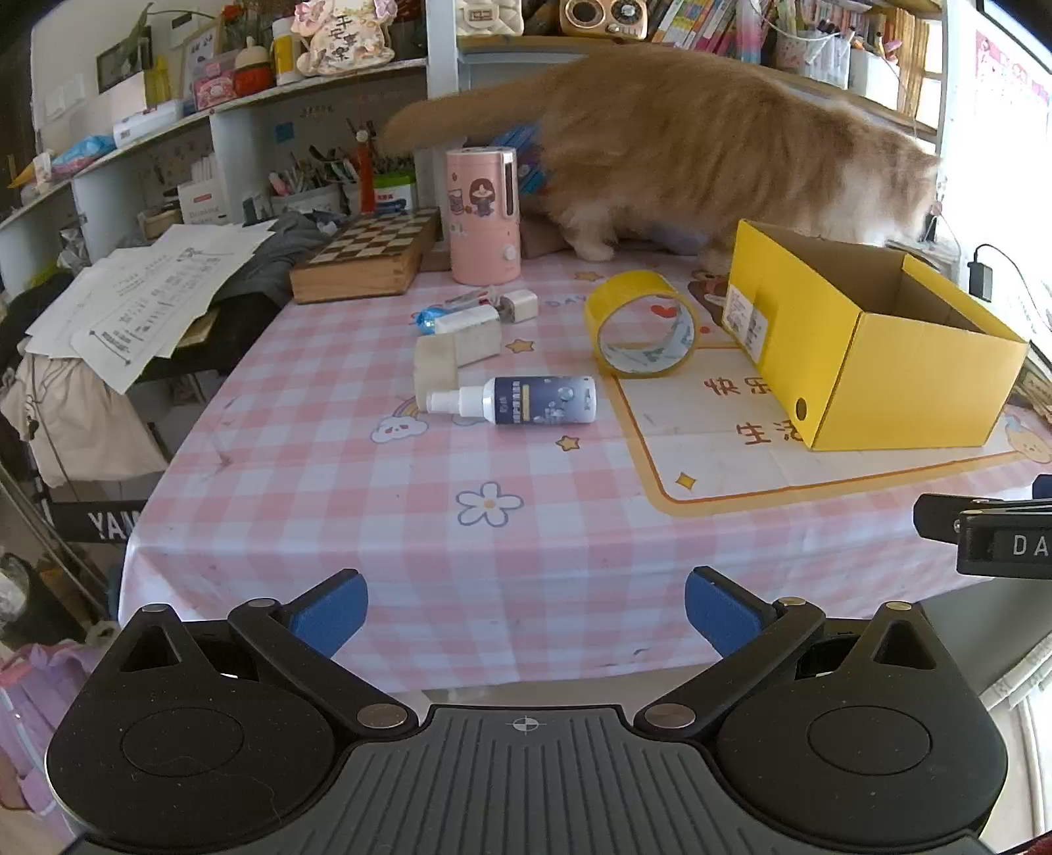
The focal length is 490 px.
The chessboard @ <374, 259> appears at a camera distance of 0.52 metres.
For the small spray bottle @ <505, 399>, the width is 0.03 metres.
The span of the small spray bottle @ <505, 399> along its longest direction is 0.12 metres.
